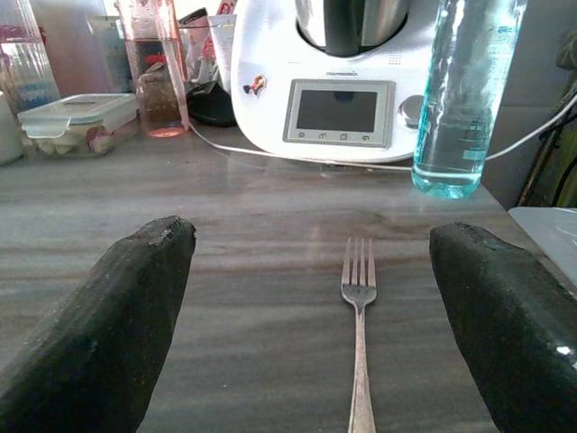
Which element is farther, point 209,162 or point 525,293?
point 209,162

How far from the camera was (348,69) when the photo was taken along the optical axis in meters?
0.436

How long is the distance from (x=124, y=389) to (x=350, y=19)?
16.12 inches

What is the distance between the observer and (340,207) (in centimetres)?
34.8

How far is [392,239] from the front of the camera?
29.9cm

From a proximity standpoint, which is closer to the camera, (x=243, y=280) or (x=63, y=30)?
(x=243, y=280)

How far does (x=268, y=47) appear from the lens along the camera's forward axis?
0.465 meters

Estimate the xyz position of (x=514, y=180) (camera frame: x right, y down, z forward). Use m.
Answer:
(0.460, -0.058, 0.732)

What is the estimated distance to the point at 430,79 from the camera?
1.091ft

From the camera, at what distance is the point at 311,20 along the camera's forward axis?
1.483 feet

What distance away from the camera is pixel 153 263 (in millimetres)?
74

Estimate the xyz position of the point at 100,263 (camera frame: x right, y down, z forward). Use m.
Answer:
(-0.036, 0.010, 0.069)

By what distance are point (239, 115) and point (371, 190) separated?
18.8 centimetres

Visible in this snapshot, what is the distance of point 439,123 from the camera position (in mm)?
337

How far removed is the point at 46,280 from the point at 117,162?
24.2cm

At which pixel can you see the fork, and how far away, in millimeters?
(358, 360), 190 millimeters

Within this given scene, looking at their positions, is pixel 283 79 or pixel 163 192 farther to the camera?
pixel 283 79

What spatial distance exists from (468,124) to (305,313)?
232mm
